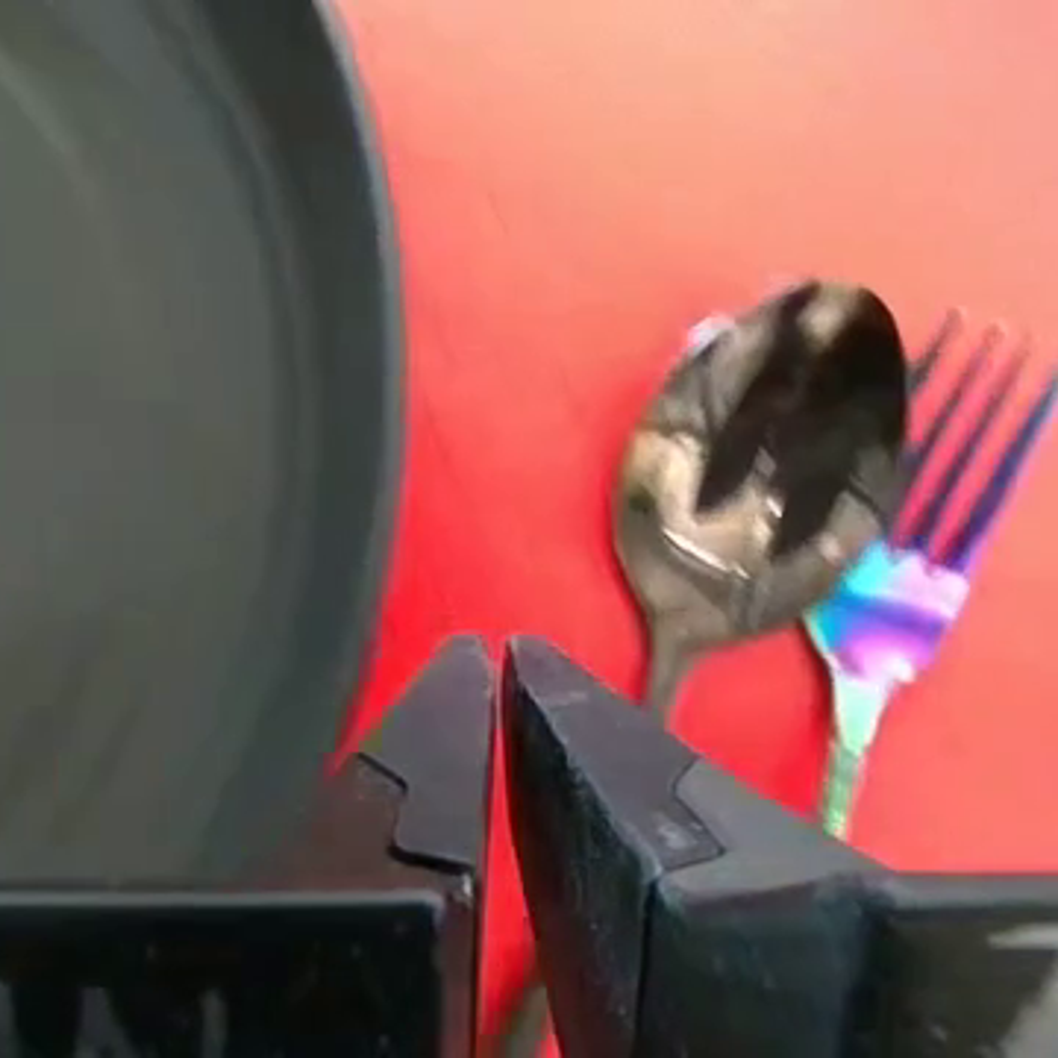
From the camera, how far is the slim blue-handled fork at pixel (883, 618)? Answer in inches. 5.8 in
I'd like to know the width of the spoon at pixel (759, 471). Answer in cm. 3.8 cm
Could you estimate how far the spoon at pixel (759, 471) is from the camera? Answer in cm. 13.8 cm
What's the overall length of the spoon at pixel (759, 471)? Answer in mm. 61 mm
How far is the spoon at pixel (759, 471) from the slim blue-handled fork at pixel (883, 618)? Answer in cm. 3.3 cm
